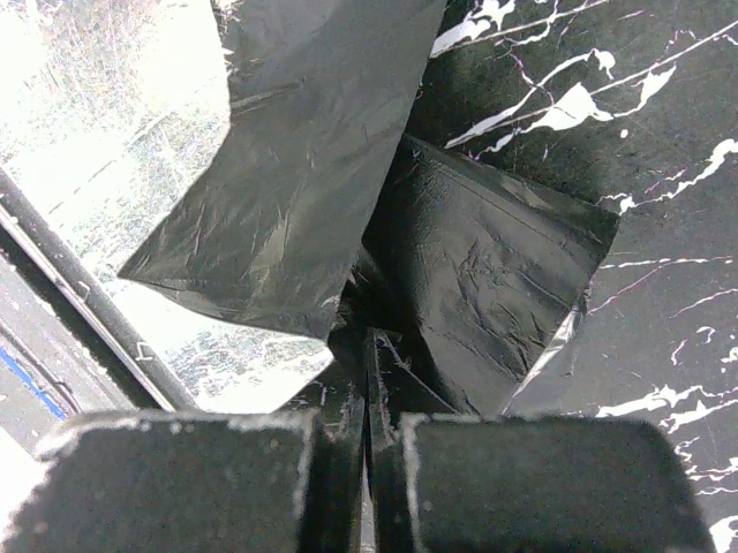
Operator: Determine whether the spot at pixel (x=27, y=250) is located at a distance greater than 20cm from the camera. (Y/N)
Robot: Y.
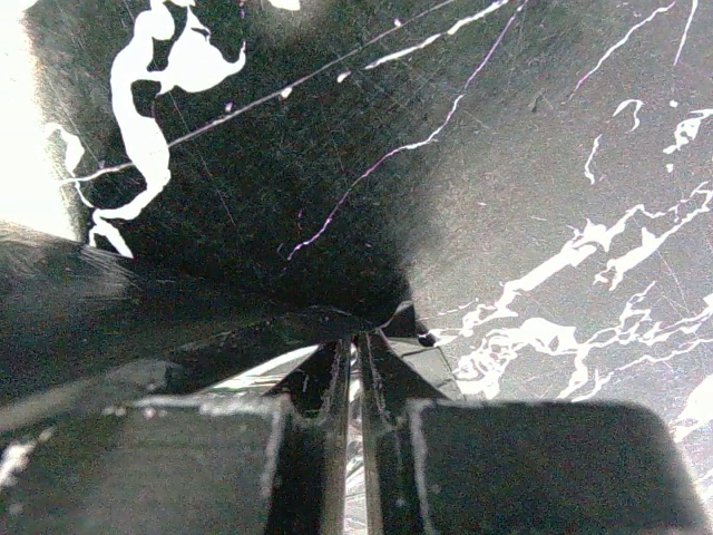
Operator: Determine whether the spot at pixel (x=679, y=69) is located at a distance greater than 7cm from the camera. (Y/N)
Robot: Y.
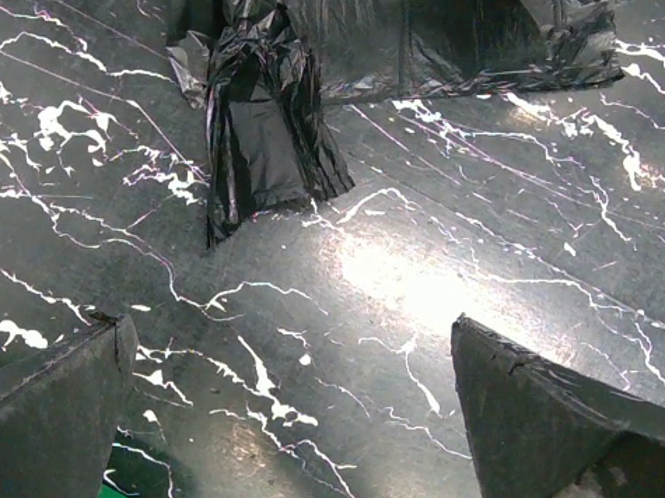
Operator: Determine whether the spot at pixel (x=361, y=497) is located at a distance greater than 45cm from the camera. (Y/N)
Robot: N.
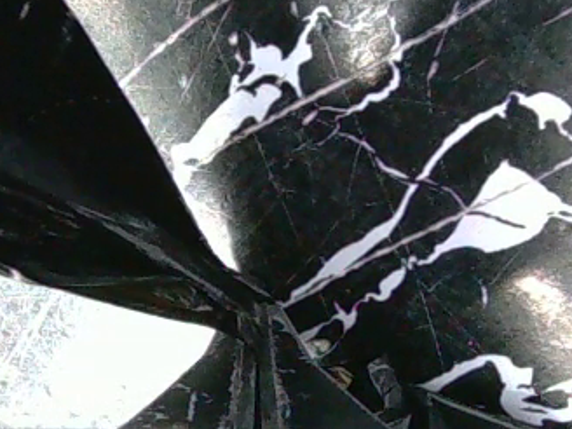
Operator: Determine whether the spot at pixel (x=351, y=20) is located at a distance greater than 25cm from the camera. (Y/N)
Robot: N.
